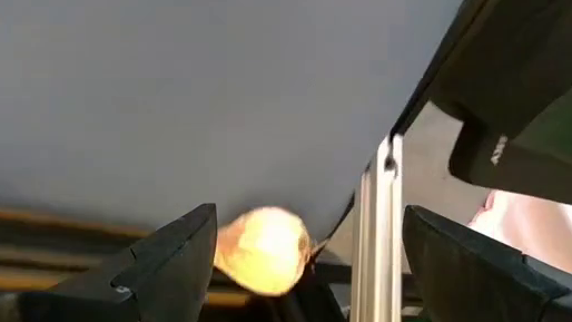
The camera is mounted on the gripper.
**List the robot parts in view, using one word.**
Gripper

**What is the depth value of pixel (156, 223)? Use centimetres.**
20.1 cm

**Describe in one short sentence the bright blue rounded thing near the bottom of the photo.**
The bright rounded thing is yellow-orange, not blue.

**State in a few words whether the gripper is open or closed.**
Open, fingers apart

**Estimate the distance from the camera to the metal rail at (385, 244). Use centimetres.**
20.3 cm

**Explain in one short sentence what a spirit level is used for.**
A spirit level is used to check whether a surface is horizontal or vertical.

